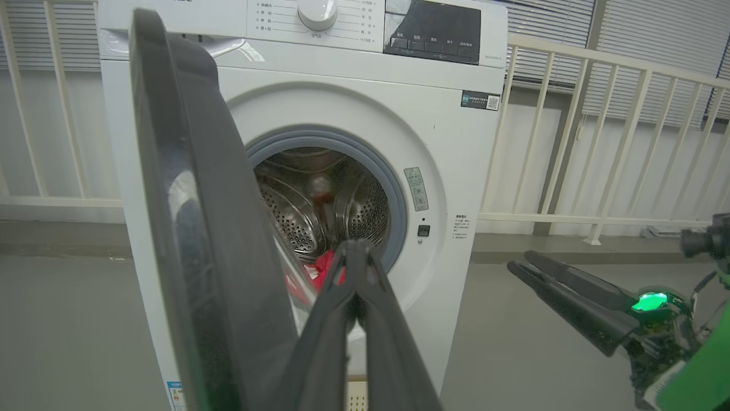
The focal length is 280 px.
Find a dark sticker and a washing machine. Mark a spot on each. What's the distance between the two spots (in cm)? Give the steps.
Dark sticker: pixel (475, 99), depth ≈ 43.2 cm
Washing machine: pixel (361, 80), depth ≈ 40.4 cm
Offset in the image plane ≈ 17.7 cm
Depth offset = 43.2 - 40.4 = 2.8 cm
Total distance = √(offset in the image plane² + depth offset²) = √(17.7² + 2.8²) = 17.9 cm
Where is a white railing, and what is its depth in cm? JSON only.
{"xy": [523, 43], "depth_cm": 121.3}
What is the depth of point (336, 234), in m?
0.850
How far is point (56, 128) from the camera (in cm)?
103.8
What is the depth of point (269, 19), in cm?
37.1
